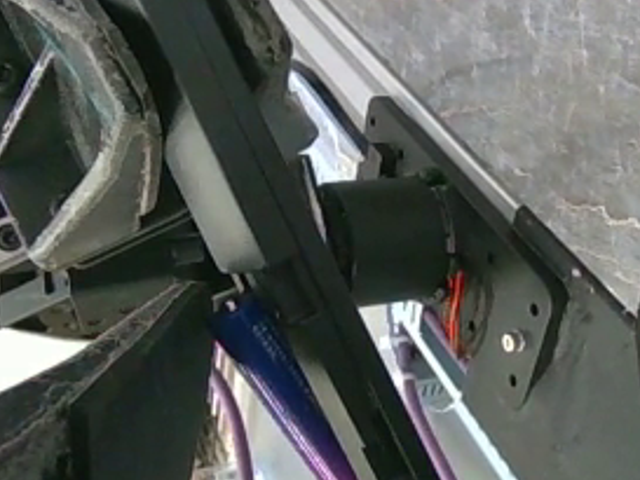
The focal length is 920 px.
**what depth is the point at (57, 300) at**
339mm

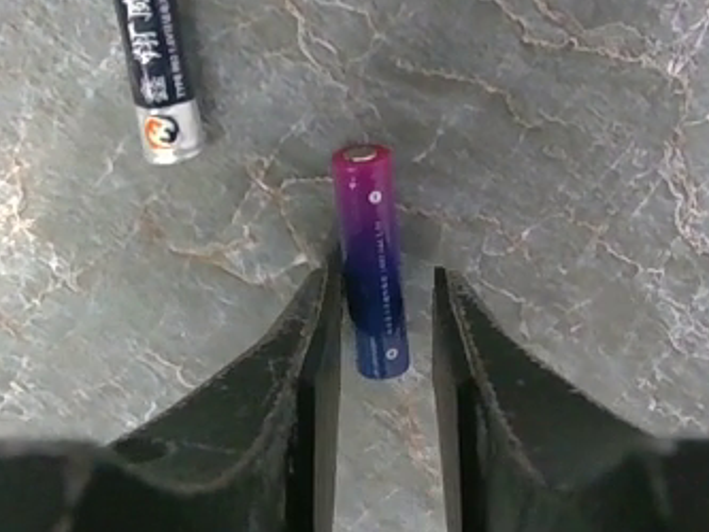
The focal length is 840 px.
**what depth is the point at (58, 277) at**
142mm

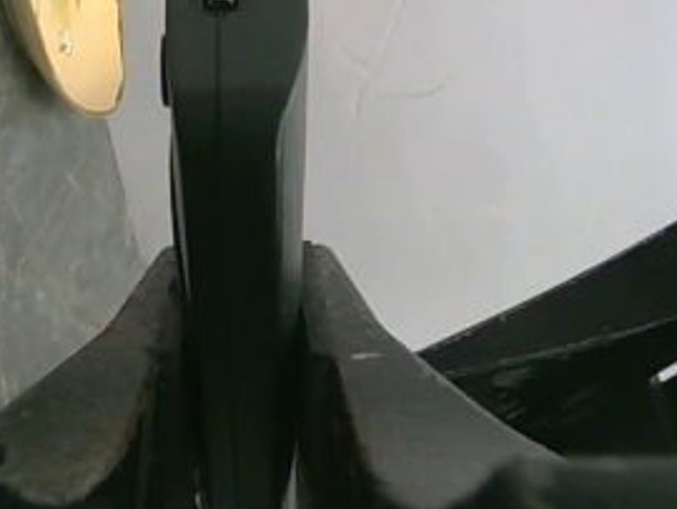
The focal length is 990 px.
**what depth is the point at (412, 324) at**
827mm

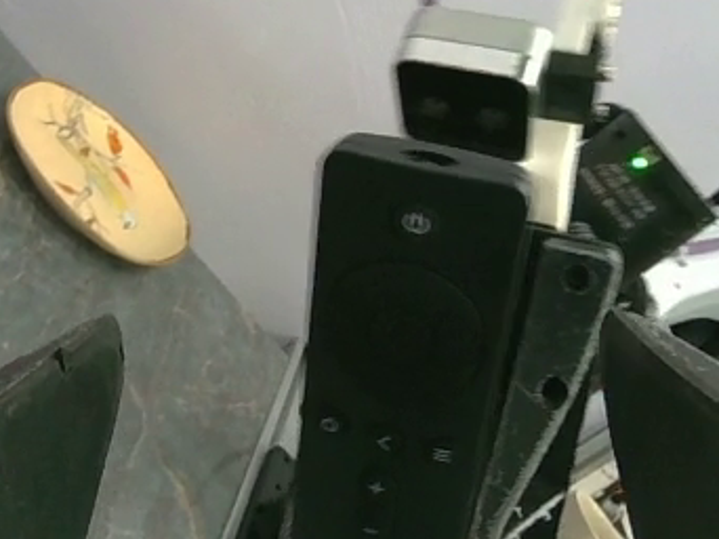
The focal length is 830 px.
**what depth is the point at (520, 137) at**
243mm

